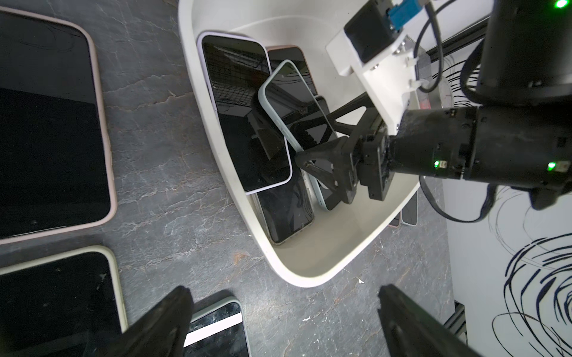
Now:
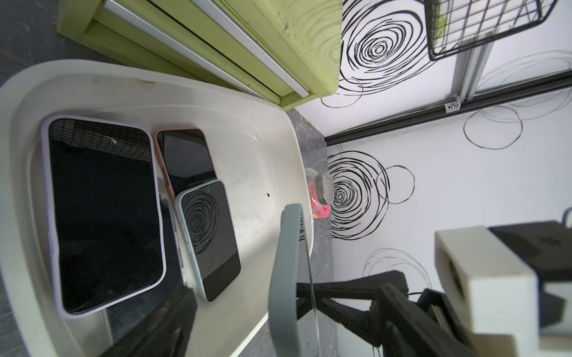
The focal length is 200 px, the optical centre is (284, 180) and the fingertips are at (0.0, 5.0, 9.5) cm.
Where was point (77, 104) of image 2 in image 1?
[215, 26]
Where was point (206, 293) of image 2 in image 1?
[325, 202]
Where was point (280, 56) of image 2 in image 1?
out of view
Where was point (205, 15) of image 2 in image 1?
out of view
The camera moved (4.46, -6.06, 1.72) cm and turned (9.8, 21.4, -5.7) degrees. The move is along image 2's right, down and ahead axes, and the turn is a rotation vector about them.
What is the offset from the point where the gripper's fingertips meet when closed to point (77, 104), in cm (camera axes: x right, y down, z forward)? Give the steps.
Same point in image 1: (215, 26)
Lens distortion: small
Without the rotation = (215, 26) rotated by (-9.8, -21.4, 5.7) degrees = (147, 41)
Shift in x = 147 - 77 = 70 px
Pixels from centre = 147 - 284 = -137 px
Depth = (focal length * move right - pixels from centre * move ahead) / shift = (200 * 4.46 - (-137) * 1.72) / 70 = (892 - (-235.64)) / 70 = 1127.64 / 70 = 16.1 cm
Right of the camera ~ -16.7 cm
Down from the camera ~ -5.8 cm
Offset = (right, down, depth) - fingertips = (-16.7, -5.8, 16.1) - (0.0, 5.0, 9.5) = (-16.7, -10.8, 6.6) cm
Would closing now pinch that exact spot? no
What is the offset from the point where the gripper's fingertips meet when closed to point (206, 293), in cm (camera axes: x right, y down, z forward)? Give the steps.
Same point in image 1: (325, 202)
Lens distortion: small, but non-square pixels can throw off triangulation
Depth ~ 25.1 cm
Right of the camera ~ -9.7 cm
Down from the camera ~ 13.3 cm
Offset = (right, down, depth) - fingertips = (-9.7, 13.3, 25.1) - (0.0, 5.0, 9.5) = (-9.7, 8.3, 15.6) cm
Would closing now pinch that exact spot? no
